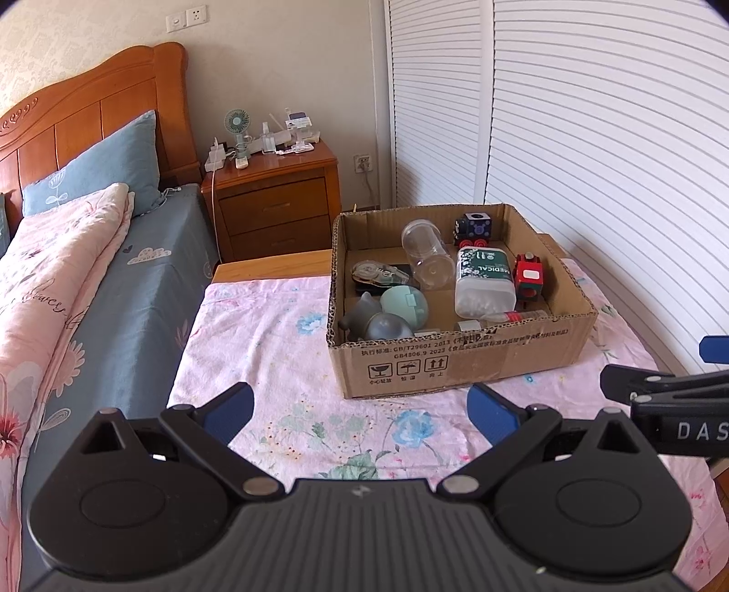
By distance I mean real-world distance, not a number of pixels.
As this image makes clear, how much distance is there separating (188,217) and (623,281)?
1089 millimetres

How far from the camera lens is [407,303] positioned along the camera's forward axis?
35.0 cm

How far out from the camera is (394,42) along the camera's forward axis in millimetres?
1061

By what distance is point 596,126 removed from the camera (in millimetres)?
405

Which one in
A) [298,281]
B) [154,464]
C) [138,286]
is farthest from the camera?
[138,286]

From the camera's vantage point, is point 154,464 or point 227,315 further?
point 227,315

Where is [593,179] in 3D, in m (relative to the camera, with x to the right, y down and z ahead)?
(0.407, -0.220, 0.457)

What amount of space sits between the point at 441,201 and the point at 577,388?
37.82 inches

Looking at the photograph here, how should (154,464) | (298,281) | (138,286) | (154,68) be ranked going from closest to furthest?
(154,464) → (298,281) → (138,286) → (154,68)

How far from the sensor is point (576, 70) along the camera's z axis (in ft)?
1.269

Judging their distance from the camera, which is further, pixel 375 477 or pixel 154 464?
pixel 375 477

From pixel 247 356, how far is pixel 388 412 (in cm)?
17.1

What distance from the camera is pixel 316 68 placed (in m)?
1.168

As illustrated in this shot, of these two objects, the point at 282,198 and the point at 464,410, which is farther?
the point at 282,198

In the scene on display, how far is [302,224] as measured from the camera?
120.8 centimetres

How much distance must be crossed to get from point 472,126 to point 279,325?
75.7 cm

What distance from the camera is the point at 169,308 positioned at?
25.87 inches

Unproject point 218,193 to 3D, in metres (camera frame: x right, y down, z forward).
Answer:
(-0.474, -0.376, 1.023)

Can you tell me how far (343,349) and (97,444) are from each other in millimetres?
205

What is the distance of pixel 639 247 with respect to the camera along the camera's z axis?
39.8 centimetres

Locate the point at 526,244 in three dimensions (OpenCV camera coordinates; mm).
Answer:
(220, -80, 405)

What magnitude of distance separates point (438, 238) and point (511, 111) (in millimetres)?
457

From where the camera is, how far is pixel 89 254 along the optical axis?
655mm
